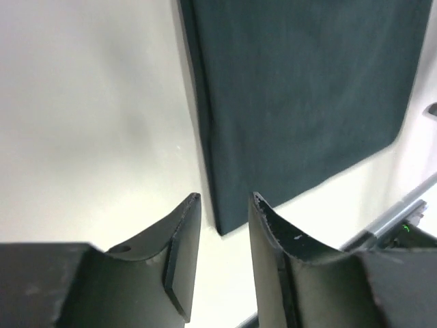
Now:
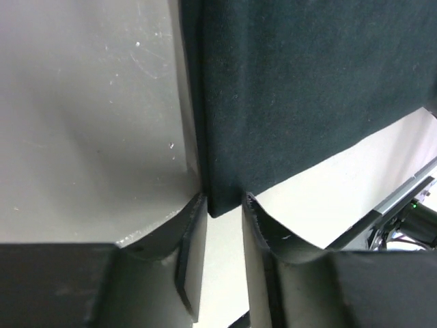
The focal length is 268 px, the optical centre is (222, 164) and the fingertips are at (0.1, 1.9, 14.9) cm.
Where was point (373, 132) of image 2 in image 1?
[332, 175]
